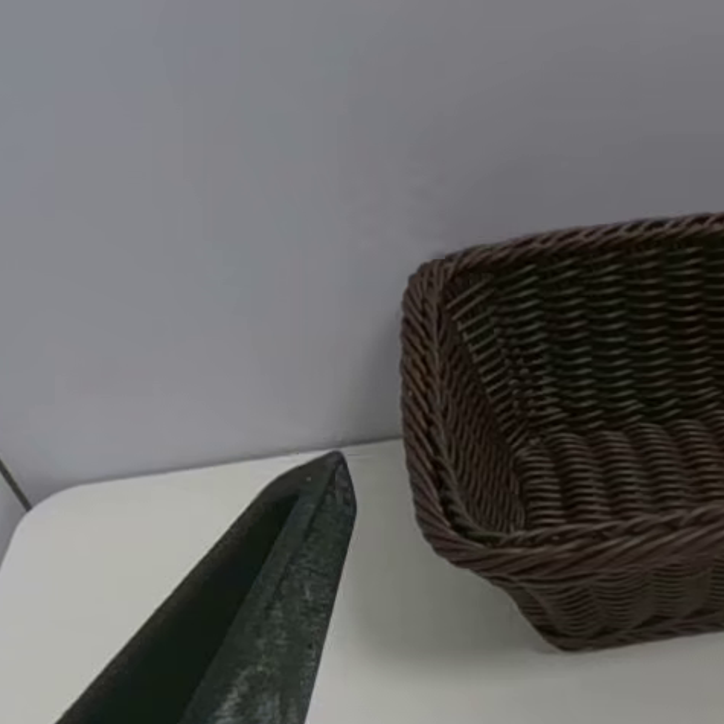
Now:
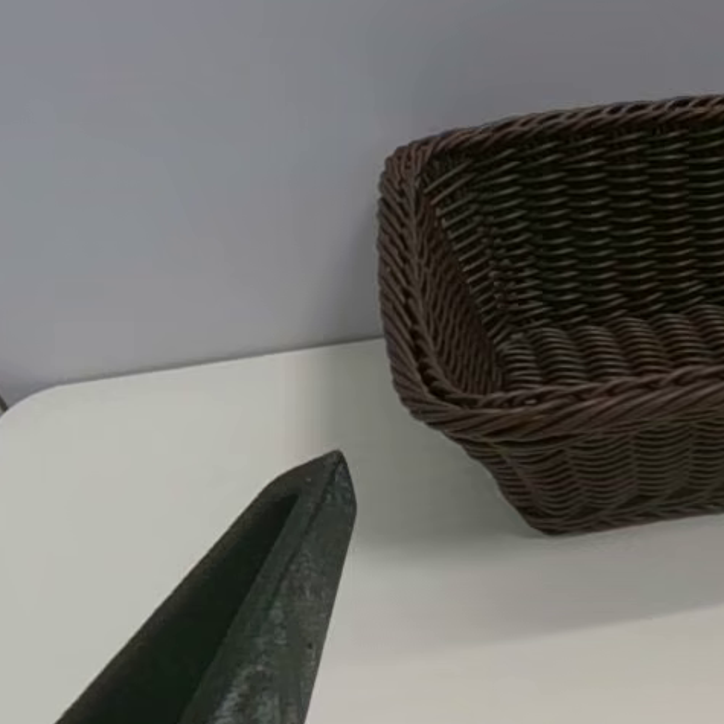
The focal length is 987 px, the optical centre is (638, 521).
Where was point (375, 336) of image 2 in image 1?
[397, 443]
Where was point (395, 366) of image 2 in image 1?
[417, 499]
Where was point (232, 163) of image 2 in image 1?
[258, 277]
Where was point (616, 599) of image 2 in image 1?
[633, 720]
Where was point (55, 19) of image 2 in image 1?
[91, 147]
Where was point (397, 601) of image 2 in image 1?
[400, 716]
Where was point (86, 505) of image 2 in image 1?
[106, 611]
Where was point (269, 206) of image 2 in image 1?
[292, 316]
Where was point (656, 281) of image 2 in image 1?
[672, 387]
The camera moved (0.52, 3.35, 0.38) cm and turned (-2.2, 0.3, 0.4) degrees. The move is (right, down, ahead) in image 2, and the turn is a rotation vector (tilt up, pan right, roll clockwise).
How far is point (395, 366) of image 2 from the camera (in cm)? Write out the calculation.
Match in image 1: (417, 499)
Lens distortion: small
Without the rotation = (417, 499) rotated by (2.2, -0.3, -0.4) degrees = (411, 463)
Parallax in y = 463 - 366 = 97 px
Pixels from centre = 463 - 521 = -58 px
Depth = (focal length * move down - pixels from centre * move ahead) / parallax = (987 * 3.35 - (-58) * 0.38) / 97 = (3306.45 - (-22.04)) / 97 = 3328.49 / 97 = 34.3 cm
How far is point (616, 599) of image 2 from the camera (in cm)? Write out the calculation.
Match in image 1: (633, 720)
Lens distortion: small
Without the rotation = (633, 720) rotated by (2.2, -0.3, -0.4) degrees = (629, 681)
Parallax in y = 681 - 599 = 82 px
Pixels from centre = 681 - 521 = 160 px
Depth = (focal length * move down - pixels from centre * move ahead) / parallax = (987 * 3.35 - 160 * 0.38) / 82 = (3306.45 - 60.8) / 82 = 3245.65 / 82 = 39.6 cm
